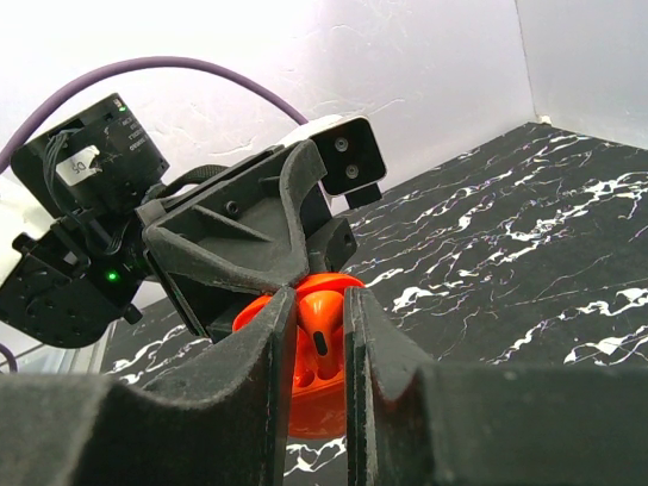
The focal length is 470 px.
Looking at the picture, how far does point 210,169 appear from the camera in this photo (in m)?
0.266

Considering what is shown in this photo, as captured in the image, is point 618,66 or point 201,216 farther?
point 618,66

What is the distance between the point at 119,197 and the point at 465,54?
59.4cm

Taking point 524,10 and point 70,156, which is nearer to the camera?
point 70,156

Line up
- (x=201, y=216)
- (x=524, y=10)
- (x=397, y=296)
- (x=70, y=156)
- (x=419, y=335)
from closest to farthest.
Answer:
(x=201, y=216)
(x=70, y=156)
(x=419, y=335)
(x=397, y=296)
(x=524, y=10)

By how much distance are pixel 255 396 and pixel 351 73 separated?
2.133 feet

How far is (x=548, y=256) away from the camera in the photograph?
0.447 m

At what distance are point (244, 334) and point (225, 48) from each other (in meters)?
0.589

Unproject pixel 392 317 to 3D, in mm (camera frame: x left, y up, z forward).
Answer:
(-68, -74, 461)

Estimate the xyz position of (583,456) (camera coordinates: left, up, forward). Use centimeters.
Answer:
(-1.7, -1.4, 3.0)

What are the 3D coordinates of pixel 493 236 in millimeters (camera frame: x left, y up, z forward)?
(-188, 7, 509)

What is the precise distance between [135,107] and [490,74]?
519mm

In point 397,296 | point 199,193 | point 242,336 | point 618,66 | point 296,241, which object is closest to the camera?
point 242,336

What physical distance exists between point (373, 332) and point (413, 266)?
0.430 m

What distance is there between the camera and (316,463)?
352mm

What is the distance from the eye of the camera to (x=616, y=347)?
33.5 centimetres

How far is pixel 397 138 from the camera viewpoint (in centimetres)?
71.6

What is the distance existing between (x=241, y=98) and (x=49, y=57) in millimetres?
227

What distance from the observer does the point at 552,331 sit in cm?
37.0

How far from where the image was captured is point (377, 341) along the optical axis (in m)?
0.095

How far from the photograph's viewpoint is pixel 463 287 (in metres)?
0.457

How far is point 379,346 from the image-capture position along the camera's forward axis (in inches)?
3.63

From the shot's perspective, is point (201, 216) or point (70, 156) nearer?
point (201, 216)
